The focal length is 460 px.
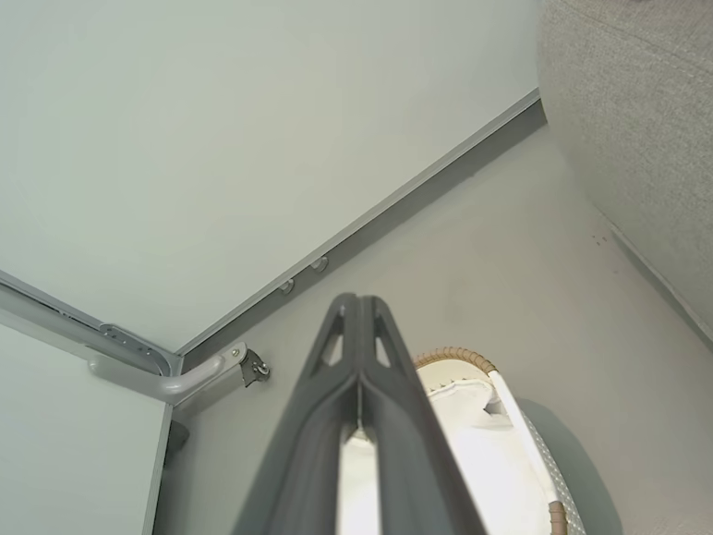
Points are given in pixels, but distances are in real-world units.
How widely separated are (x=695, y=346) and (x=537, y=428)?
17.3 cm

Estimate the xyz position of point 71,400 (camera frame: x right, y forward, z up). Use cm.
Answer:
(-46.9, 72.6, -22.0)

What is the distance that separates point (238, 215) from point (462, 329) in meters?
0.411

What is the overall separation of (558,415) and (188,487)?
2.238ft

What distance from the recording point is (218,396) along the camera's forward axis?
36.46 inches

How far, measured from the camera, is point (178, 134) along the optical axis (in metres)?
0.664

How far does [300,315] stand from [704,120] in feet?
2.454

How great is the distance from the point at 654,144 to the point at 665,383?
0.287m

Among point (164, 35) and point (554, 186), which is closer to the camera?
point (164, 35)

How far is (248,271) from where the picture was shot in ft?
2.797

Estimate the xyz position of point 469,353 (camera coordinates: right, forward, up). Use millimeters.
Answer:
(104, 422, -79)

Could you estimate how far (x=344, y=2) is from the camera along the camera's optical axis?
0.578 meters

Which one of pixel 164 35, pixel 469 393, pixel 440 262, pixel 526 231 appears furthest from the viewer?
pixel 440 262

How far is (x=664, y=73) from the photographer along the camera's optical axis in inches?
9.72

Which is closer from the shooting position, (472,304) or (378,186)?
(472,304)

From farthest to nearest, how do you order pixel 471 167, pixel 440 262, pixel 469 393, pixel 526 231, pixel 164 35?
pixel 471 167
pixel 440 262
pixel 526 231
pixel 164 35
pixel 469 393

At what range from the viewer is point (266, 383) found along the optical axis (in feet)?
2.783

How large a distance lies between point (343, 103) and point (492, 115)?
0.234 m

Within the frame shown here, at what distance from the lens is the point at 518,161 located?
0.734 metres

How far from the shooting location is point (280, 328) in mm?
919

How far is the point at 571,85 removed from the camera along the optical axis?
0.336m

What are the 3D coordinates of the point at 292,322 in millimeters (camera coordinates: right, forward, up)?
(-127, 899, -110)

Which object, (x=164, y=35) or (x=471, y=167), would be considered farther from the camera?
(x=471, y=167)
